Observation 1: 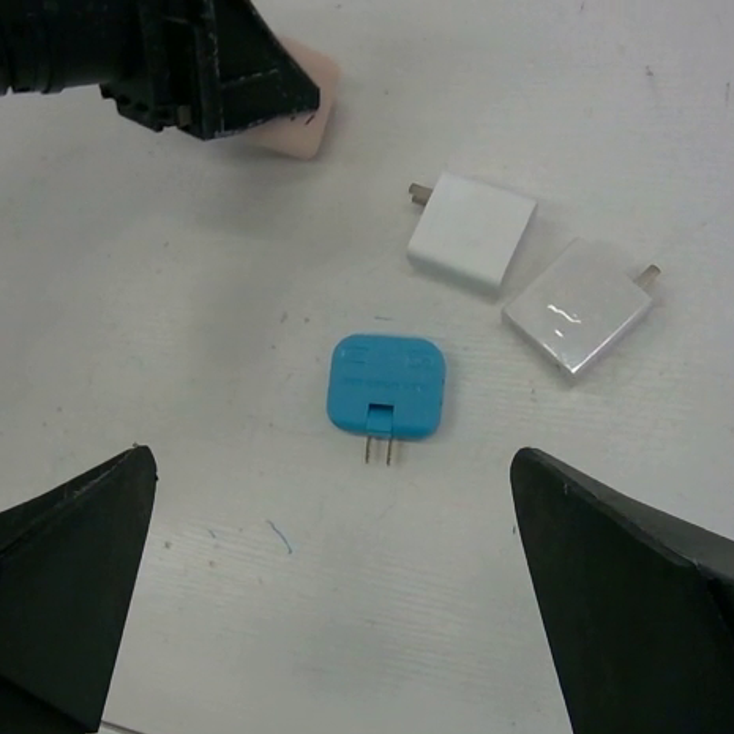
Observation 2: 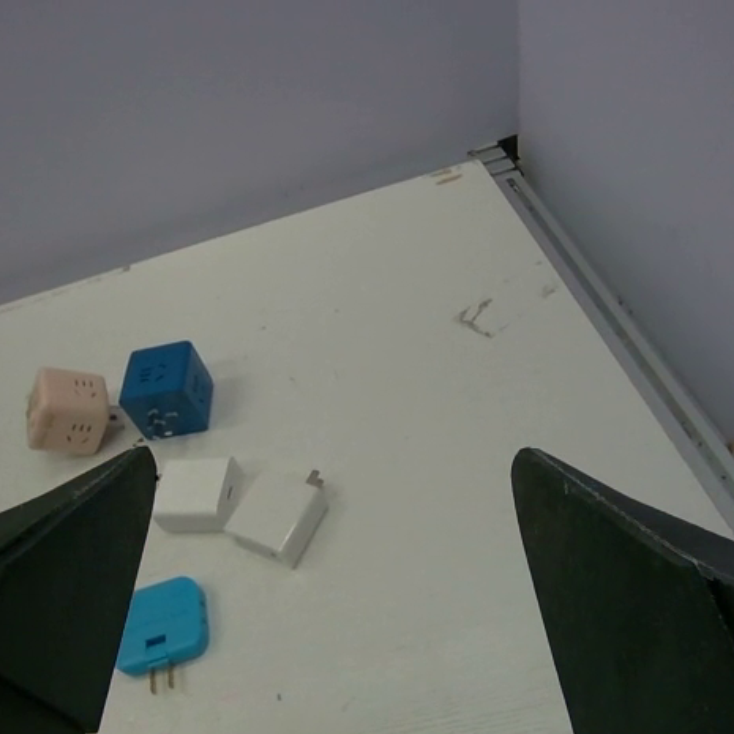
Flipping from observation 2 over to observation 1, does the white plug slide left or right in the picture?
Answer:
right
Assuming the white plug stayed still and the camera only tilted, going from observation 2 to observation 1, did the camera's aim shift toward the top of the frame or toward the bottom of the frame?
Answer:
toward the bottom of the frame
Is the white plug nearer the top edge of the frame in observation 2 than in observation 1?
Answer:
no
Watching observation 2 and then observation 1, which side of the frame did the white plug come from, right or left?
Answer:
left
